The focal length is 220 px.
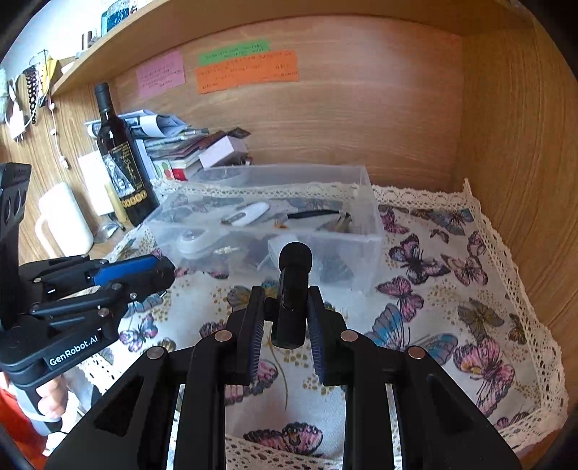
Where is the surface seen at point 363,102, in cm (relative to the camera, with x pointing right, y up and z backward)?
(14.1, 24.3, -32.0)

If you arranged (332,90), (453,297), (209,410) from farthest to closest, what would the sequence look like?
(332,90) > (453,297) > (209,410)

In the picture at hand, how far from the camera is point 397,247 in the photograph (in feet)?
0.853

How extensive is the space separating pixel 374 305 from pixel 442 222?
20.2 centimetres

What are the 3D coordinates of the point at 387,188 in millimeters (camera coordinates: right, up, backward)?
(174, 87, -338)

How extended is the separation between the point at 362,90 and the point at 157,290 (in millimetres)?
409

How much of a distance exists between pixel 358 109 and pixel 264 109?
0.174 meters

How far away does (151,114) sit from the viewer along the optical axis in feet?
0.973

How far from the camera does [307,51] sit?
28.1 centimetres

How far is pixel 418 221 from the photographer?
0.961 ft

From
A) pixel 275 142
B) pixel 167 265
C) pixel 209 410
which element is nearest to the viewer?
pixel 209 410

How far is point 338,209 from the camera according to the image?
0.337m

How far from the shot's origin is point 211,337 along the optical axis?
0.248ft

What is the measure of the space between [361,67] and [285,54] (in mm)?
133

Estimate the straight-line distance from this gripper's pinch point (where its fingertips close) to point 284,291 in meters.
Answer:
0.019

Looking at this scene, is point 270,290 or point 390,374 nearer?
point 390,374

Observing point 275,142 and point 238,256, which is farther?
point 275,142

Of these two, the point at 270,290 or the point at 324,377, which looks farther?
the point at 270,290

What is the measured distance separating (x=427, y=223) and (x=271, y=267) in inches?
9.70

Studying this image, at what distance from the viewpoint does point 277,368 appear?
164 mm

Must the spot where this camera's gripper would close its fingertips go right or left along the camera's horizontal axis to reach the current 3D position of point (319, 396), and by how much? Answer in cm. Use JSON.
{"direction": "right", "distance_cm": 2.7}

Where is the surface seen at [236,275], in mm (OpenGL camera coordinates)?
(-54, -40, -246)

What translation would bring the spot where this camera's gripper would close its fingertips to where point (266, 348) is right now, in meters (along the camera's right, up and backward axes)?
(-0.016, -0.058, -0.050)

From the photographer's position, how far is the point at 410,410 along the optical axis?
1.72 inches

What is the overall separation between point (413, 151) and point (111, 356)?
556mm

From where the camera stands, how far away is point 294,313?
0.108m

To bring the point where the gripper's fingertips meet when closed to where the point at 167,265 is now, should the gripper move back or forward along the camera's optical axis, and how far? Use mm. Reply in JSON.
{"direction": "forward", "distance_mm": 19}
